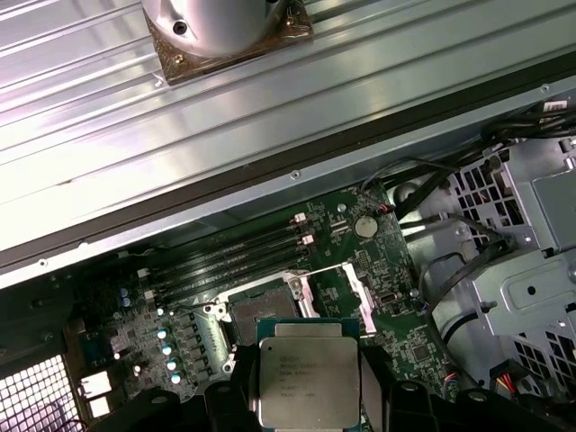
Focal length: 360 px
Operator: For my depth test, please say which of the spot at pixel <522, 77> and the spot at pixel <184, 373> is the farther object. Use a full sentence.
Robot: Of the spot at pixel <522, 77> and the spot at pixel <184, 373>, the one with the larger depth is the spot at pixel <184, 373>.
Operator: If I drew a straight line from the spot at pixel <85, 130> to the spot at pixel <432, 351>, how long would it be? Use a full sentence.
Robot: The estimated distance from the spot at pixel <432, 351> to the spot at pixel <85, 130> is 40.4 centimeters.
Operator: i need the depth for the spot at pixel <147, 364>
Use a full sentence.
Robot: From the lens, the spot at pixel <147, 364> is about 32.1 centimeters away.
Operator: For my depth test, please say which of the spot at pixel <483, 99> and the spot at pixel <85, 130> is the farther object. Use a full sentence.
Robot: Measured from the camera, the farther of the spot at pixel <483, 99> and the spot at pixel <85, 130> is the spot at pixel <85, 130>.
Operator: How far is the spot at pixel <432, 351> from where the picture was taken? Use a full sentence.
Robot: From the lens, the spot at pixel <432, 351> is about 31.7 centimeters away.
